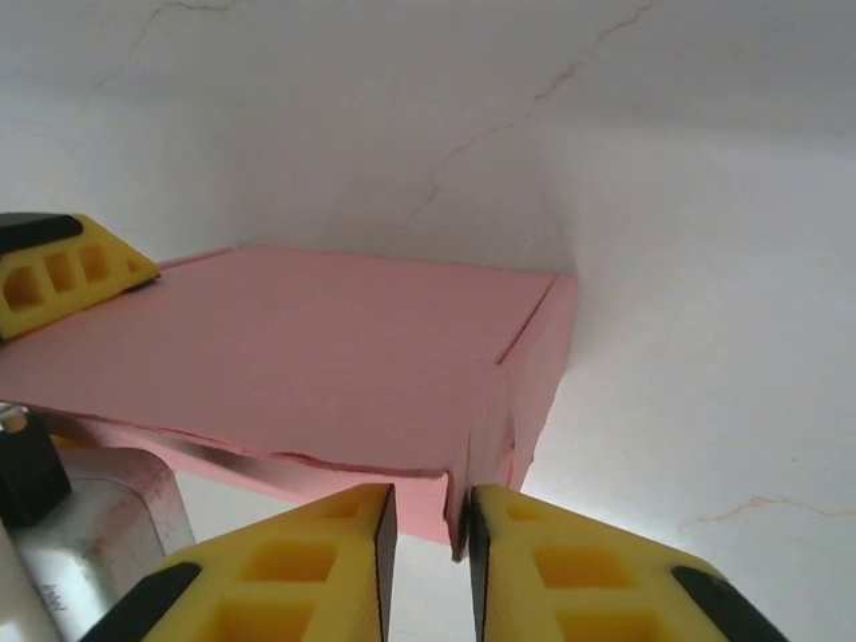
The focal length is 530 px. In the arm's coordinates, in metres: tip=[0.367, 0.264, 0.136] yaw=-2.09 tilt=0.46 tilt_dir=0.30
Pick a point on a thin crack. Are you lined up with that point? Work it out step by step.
Thin crack: at (759, 502)
Going straight down, the gripper lands at: (535, 361)
Offset right in the picture ≈ 0.081 m
Offset up in the picture ≈ -0.045 m
Picture right, in the arm's axes = (cos(yaw), sin(yaw)) = (cos(-2.09), sin(-2.09)) = (-0.496, -0.868)
Picture up, in the arm's axes = (-sin(yaw), cos(yaw)) = (0.868, -0.496)
Move = offset right · picture right + offset up · picture up = 0.081 · (-0.496, -0.868) + (-0.045) · (0.868, -0.496) = (-0.079, -0.048) m
Goal = tip + move = (0.367, 0.264) + (-0.079, -0.048) = (0.288, 0.216) m
Length of the move = √((-0.079)² + (-0.048)²) = 0.092 m
Lined up (within 0.02 m)? 0.092 ≥ 0.02, so no
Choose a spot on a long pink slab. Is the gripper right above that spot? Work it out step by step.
Long pink slab: at (337, 364)
Going straight down, the gripper lands at: (535, 361)
Offset right in the picture ≈ -0.026 m
Offset up in the picture ≈ 0.022 m
Picture right, in the arm's axes = (cos(yaw), sin(yaw)) = (cos(-2.09), sin(-2.09)) = (-0.496, -0.868)
Picture up, in the arm's axes = (-sin(yaw), cos(yaw)) = (0.868, -0.496)
Move = offset right · picture right + offset up · picture up = -0.026 · (-0.496, -0.868) + 0.022 · (0.868, -0.496) = (0.032, 0.012) m
Goal = tip + move = (0.367, 0.264) + (0.032, 0.012) = (0.399, 0.276) m
Length of the move = √(0.032² + 0.012²) = 0.034 m
Lined up (within 0.02 m)? 0.034 ≥ 0.02, so no
